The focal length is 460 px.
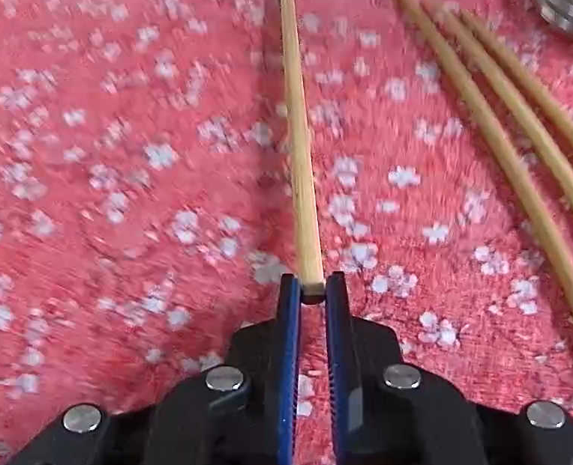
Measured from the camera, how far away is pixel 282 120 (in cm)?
17.9

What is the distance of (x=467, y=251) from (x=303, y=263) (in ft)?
0.179

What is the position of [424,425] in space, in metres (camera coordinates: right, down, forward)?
(0.021, 0.031, 0.067)

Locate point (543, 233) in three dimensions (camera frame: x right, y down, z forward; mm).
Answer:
(87, 2, 141)

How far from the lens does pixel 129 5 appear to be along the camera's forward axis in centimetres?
23.7

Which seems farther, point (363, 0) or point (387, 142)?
point (363, 0)

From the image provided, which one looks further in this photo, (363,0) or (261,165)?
(363,0)

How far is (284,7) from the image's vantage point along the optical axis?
215 mm

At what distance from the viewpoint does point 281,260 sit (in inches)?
5.72

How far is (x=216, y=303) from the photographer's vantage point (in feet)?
0.455

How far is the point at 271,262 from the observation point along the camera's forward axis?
0.145 m

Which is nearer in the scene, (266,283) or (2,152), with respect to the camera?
(266,283)

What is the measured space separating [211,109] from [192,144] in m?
0.020

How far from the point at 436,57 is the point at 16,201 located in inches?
7.71

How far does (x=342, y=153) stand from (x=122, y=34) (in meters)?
0.142

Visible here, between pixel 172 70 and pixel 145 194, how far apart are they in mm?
72

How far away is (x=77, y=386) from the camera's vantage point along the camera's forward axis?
12.5cm

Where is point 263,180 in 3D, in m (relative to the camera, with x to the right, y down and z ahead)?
(-0.008, -0.018, 0.163)

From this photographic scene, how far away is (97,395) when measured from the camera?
0.405ft

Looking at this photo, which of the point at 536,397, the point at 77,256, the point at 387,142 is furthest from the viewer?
the point at 387,142

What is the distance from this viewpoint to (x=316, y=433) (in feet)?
0.382

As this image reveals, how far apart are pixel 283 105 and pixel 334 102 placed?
21mm

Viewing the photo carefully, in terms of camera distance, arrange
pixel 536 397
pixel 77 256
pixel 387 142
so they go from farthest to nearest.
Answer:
1. pixel 387 142
2. pixel 77 256
3. pixel 536 397
